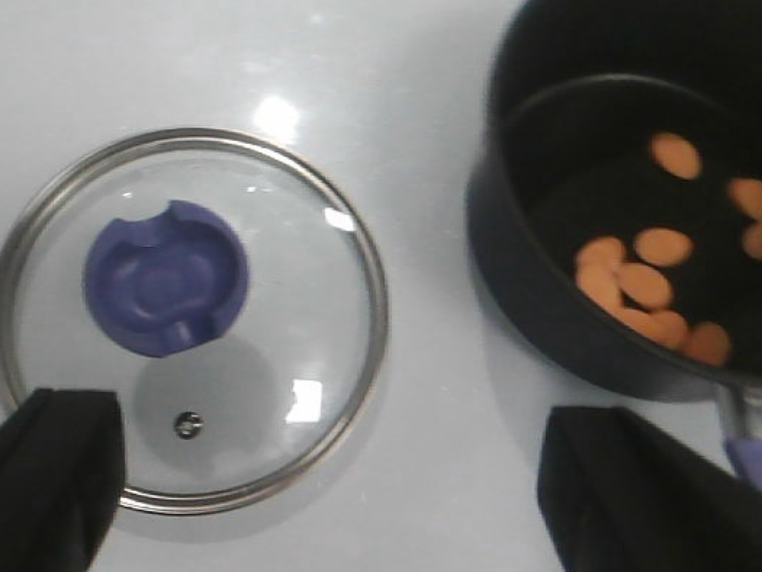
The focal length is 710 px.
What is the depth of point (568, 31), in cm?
30.1
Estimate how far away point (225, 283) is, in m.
0.27
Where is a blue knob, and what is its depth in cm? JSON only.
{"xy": [167, 276], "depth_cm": 27.1}
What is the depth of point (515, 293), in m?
0.28
